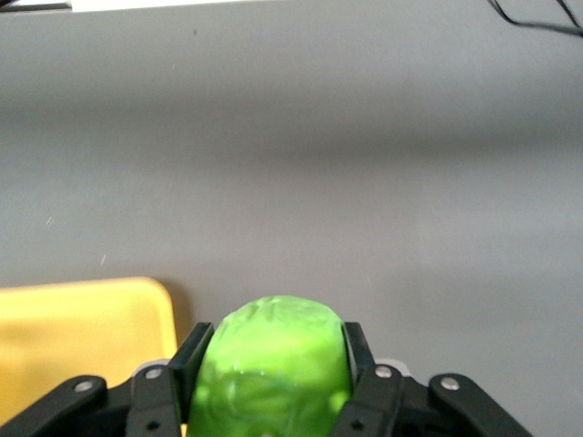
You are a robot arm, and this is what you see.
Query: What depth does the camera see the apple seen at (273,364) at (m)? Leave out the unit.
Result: 0.108
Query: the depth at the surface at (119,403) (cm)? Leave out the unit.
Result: 10.6
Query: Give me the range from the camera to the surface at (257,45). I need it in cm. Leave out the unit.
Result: 40.6
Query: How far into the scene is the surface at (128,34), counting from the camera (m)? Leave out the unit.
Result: 0.404
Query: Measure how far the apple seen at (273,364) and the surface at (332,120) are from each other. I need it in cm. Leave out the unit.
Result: 34.9
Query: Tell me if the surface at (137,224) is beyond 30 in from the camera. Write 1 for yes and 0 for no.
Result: 0
